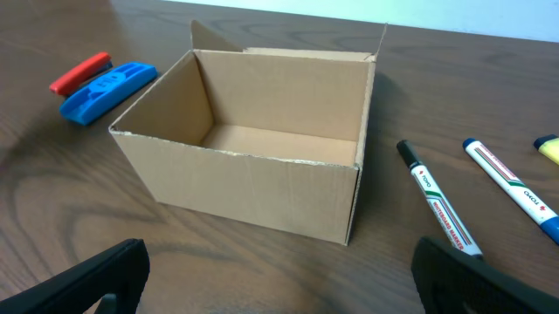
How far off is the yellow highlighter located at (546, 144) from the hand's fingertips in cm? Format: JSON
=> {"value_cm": 33.1}
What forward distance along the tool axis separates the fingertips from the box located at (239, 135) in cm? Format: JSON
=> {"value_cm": 24.9}
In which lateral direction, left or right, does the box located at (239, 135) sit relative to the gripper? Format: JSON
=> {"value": "left"}
